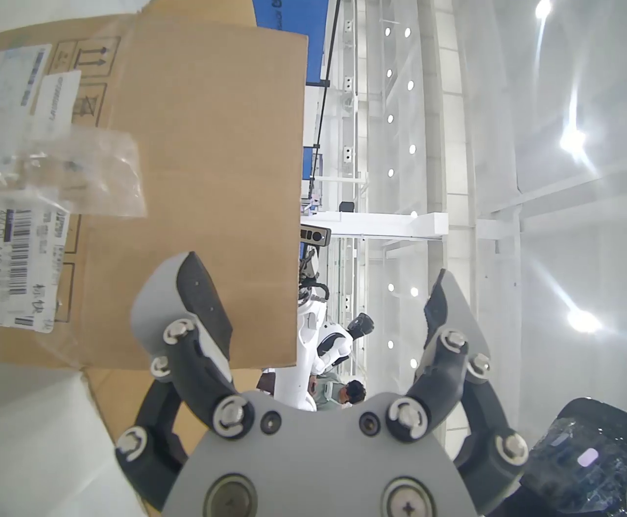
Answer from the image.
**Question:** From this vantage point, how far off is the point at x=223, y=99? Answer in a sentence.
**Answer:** The point at x=223, y=99 sits 0.152 m from the camera.

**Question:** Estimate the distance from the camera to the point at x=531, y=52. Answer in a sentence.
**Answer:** The distance between the lens and the point at x=531, y=52 is 3.058 m.

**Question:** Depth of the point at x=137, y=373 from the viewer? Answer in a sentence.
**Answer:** In this image, the depth of the point at x=137, y=373 is roughly 0.143 m.

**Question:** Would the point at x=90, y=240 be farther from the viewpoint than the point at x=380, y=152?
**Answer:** No.

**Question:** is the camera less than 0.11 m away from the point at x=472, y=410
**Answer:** Yes.

